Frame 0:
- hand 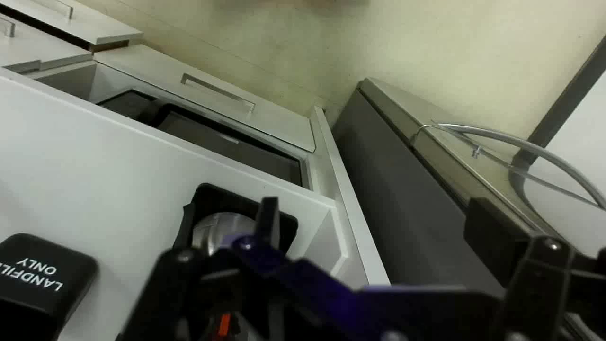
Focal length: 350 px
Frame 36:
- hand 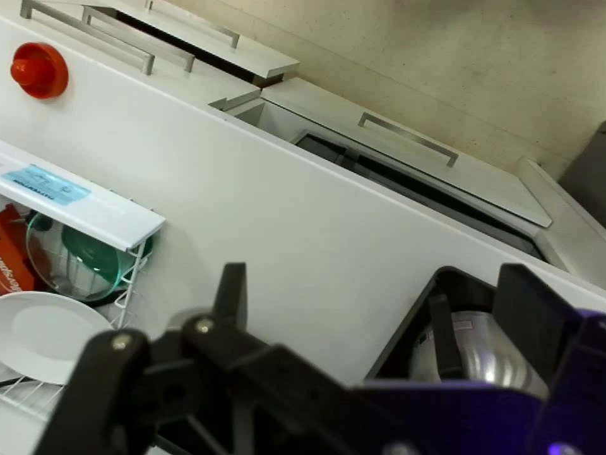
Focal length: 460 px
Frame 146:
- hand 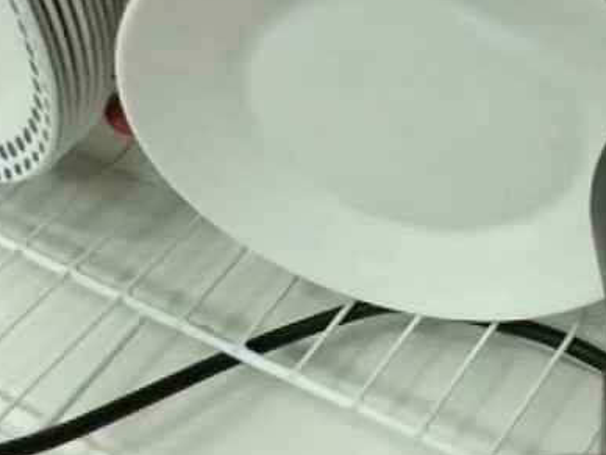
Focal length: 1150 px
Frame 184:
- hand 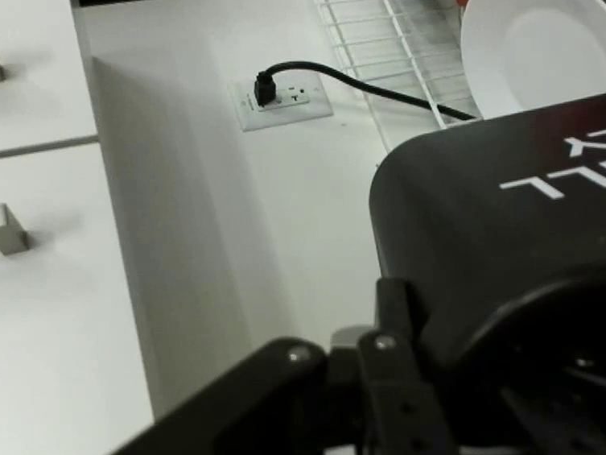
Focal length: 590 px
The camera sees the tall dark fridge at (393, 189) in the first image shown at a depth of 33.7 in.
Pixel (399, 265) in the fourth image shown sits 6.4 in from the camera.
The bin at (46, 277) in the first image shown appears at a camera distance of 24.5 in.
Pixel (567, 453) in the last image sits 3.5 in from the camera.
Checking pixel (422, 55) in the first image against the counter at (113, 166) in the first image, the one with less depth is the counter at (113, 166) in the first image.
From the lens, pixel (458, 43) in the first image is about 58.2 in away.
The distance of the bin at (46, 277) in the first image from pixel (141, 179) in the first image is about 9.1 in.
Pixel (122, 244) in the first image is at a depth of 28.3 in.
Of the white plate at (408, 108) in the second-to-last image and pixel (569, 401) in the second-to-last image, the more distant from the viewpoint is pixel (569, 401) in the second-to-last image.
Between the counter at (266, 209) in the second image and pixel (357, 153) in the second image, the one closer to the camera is the counter at (266, 209) in the second image.
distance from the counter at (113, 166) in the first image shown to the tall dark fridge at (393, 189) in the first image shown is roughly 24.1 in
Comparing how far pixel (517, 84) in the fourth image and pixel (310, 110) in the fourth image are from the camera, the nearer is pixel (517, 84) in the fourth image.
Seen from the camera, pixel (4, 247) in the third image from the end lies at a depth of 26.7 in.
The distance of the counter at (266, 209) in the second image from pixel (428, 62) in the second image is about 37.6 in.
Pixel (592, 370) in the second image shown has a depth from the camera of 3.6 in.
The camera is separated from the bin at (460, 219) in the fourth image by 5.7 in.
